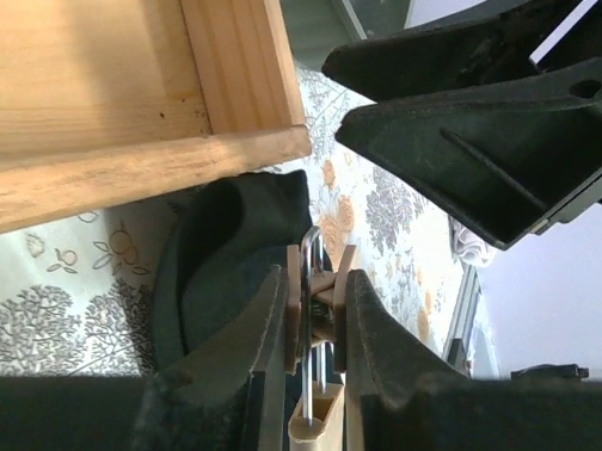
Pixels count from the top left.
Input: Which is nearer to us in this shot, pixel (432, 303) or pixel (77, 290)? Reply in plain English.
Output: Pixel (77, 290) is in front.
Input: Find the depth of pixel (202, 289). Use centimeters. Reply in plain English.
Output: Looks like 23.7 centimetres.
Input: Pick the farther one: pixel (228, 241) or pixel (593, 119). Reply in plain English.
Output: The farther one is pixel (228, 241).
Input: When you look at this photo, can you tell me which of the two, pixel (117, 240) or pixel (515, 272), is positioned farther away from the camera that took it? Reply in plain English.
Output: Probably pixel (515, 272).
